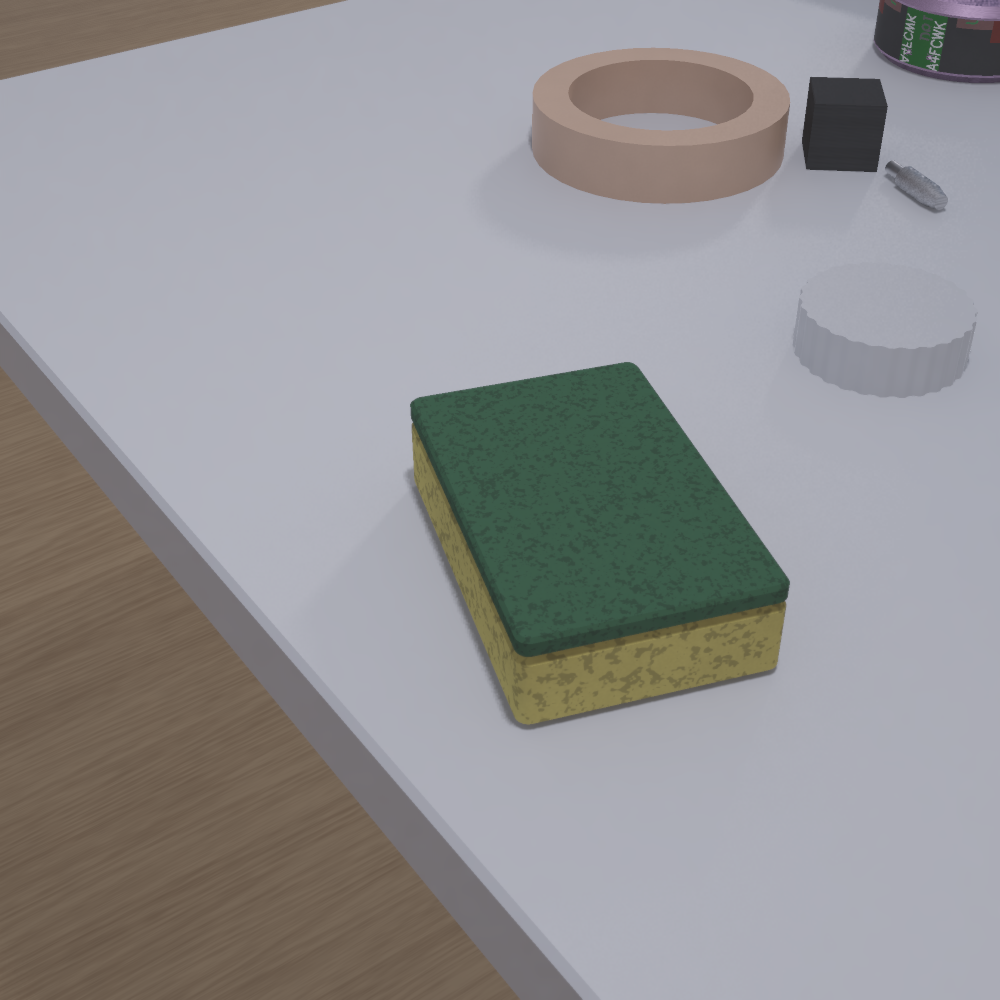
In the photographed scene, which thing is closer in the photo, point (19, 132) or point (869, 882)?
point (869, 882)

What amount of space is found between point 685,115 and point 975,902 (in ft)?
1.363

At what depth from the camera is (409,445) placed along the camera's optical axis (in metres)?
0.425

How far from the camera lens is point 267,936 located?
3.826ft

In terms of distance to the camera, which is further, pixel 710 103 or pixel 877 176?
pixel 710 103

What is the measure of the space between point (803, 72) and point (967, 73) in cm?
7.4

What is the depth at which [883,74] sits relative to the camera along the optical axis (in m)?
0.659

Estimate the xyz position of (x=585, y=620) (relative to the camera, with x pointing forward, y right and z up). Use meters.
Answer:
(0.320, 0.019, -0.027)

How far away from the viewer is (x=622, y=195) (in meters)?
0.554

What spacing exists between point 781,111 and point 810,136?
1.6 centimetres

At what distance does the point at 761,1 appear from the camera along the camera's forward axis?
742mm

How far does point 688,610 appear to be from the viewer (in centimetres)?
32.4

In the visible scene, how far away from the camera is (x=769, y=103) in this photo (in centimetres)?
57.1

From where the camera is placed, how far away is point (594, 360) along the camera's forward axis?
462mm

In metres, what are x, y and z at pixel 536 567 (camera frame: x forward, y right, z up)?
(0.335, 0.009, -0.016)

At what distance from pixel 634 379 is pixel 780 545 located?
2.44 inches

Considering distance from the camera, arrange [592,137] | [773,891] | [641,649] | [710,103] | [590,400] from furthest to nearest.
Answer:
[710,103] → [592,137] → [590,400] → [641,649] → [773,891]
